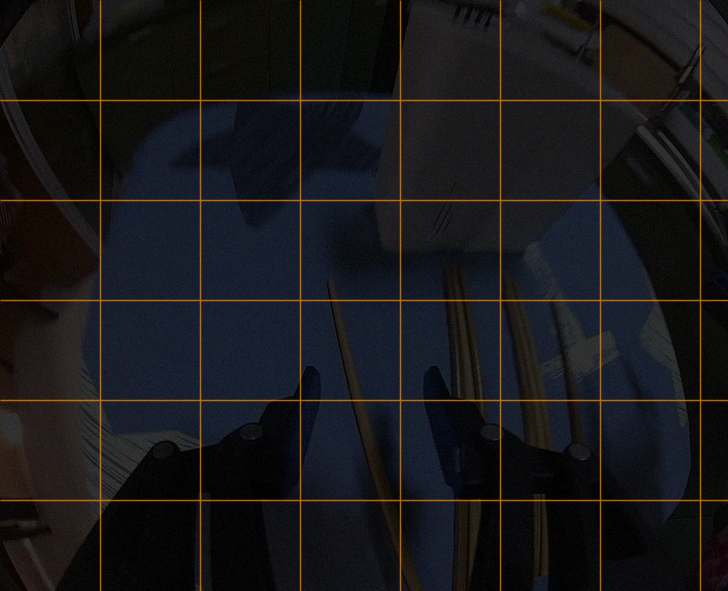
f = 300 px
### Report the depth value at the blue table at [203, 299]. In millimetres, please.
Approx. 181 millimeters.

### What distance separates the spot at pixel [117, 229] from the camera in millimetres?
Approx. 196 millimeters.

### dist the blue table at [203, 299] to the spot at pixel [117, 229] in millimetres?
Approx. 128 millimeters.

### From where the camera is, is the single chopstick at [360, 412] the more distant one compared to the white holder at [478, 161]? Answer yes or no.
Yes.

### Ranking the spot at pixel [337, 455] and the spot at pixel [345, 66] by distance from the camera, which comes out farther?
The spot at pixel [345, 66].

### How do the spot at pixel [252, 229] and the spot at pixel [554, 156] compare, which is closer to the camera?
The spot at pixel [554, 156].

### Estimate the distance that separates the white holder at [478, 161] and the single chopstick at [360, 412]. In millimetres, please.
Approx. 151 millimeters.

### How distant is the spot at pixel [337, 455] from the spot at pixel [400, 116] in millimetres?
Approx. 186 millimeters.

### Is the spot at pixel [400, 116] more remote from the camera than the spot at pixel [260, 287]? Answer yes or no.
No.

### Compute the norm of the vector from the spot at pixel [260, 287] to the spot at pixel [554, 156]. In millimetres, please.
Approx. 197 millimeters.

